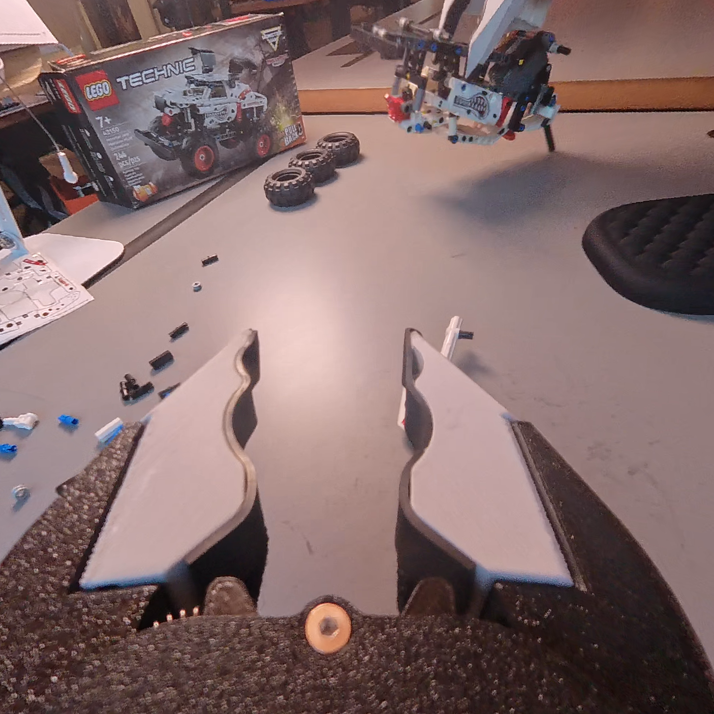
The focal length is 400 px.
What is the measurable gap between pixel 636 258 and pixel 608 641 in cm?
30.0

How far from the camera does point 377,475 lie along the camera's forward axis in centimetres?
20.5

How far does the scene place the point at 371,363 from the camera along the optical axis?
10.40 inches

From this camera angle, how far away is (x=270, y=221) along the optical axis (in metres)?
0.43

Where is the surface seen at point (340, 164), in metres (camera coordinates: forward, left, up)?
(0.519, 0.023, 0.243)

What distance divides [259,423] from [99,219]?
421 mm

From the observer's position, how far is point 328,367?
264mm

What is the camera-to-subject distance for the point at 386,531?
184 millimetres

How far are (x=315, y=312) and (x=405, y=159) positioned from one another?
30.4 cm

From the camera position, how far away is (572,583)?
0.202ft

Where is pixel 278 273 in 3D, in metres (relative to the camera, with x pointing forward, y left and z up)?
(0.354, 0.071, 0.072)

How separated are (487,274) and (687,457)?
0.18 meters

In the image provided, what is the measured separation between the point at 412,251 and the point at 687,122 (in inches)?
15.54

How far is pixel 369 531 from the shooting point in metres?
0.18

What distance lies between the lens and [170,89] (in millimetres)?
458

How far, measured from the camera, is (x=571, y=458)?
20.3 centimetres

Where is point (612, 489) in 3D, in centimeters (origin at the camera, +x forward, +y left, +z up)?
(18.9, -11.9, -6.3)

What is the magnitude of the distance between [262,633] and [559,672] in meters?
0.04
